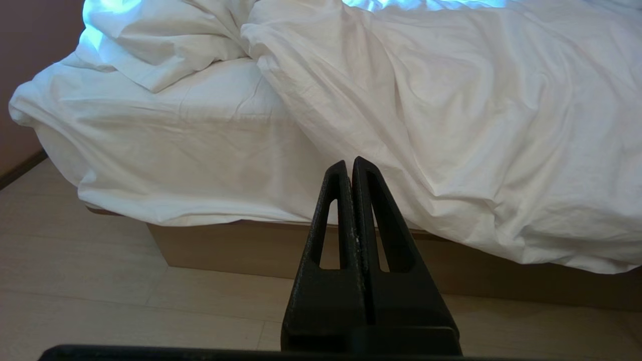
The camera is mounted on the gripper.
Out of pixel (509, 86) and the bed located at (225, 245), which is closer in? Format: JSON
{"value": "pixel (509, 86)"}

Pixel (545, 23) is how far from the camera? Report lengths in inches. Format: JSON
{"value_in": 23.1}

depth of pixel (557, 182)
Report lengths in inches. Format: JSON
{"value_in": 17.1}

